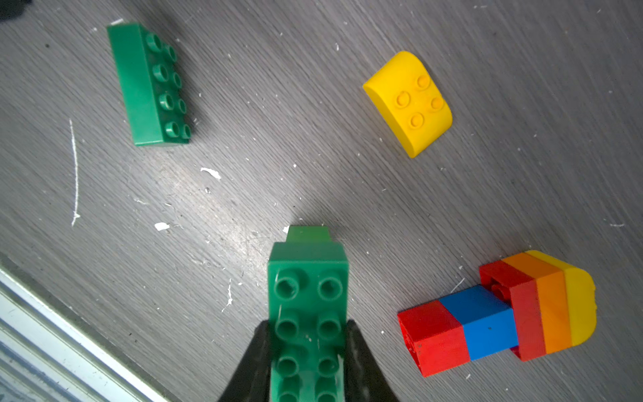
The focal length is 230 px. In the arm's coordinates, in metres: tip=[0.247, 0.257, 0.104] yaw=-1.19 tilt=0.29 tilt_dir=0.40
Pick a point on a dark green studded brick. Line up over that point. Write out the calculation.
Dark green studded brick: at (144, 57)
Where the gripper would land: (312, 331)
Error right in the image ~ -0.099 m
Error up in the image ~ 0.121 m
Image right, in the arm's axes = (cos(yaw), sin(yaw)) = (cos(-1.19), sin(-1.19)) = (0.372, -0.928)
Image up, in the arm's axes = (-sin(yaw), cos(yaw)) = (0.928, 0.372)
Move = error right * image right + error up * image up = -0.099 * (0.372, -0.928) + 0.121 * (0.928, 0.372) = (0.075, 0.137) m
New position = tip + move = (0.247, 0.257) + (0.075, 0.137) = (0.322, 0.394) m
Length of the move = sqrt(0.075**2 + 0.137**2) = 0.156 m
Lined up to begin with (within 0.02 m)? 0.156 >= 0.02, so no
